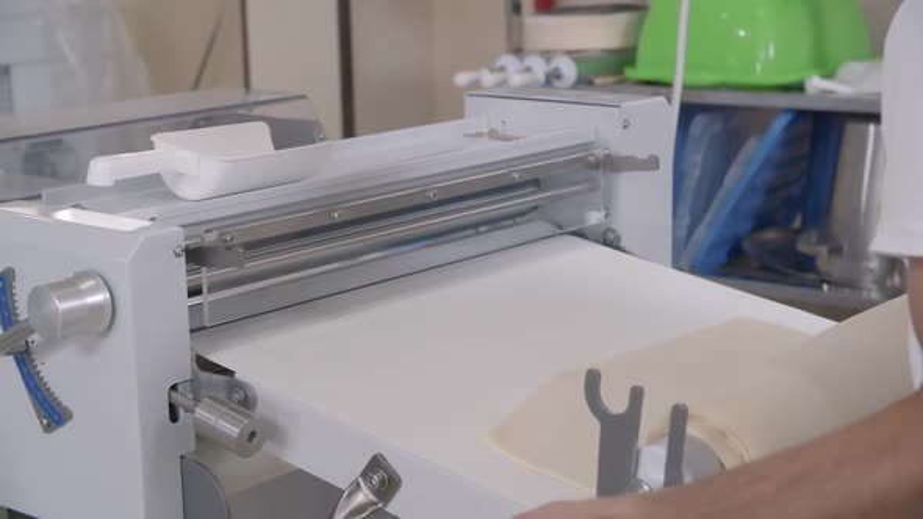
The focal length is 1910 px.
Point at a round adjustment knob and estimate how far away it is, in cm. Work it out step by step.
Location: (71, 307)
Endpoints: (28, 314), (111, 299)
Apparent size = sqrt((111 - 28)^2 + (314 - 299)^2) = 84 px
True size: about 8.3 cm
Depth = focal length * true size / apparent size = 1910 * 8.3 / 84 = 188.7 cm
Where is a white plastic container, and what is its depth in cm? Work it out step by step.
Location: (215, 163)
Endpoints: (89, 166), (330, 153)
Apparent size = sqrt((330 - 89)^2 + (166 - 153)^2) = 241 px
True size: about 25.7 cm
Depth = focal length * true size / apparent size = 1910 * 25.7 / 241 = 203.7 cm
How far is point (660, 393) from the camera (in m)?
1.92
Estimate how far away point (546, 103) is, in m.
2.51
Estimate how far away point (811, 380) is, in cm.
182.7
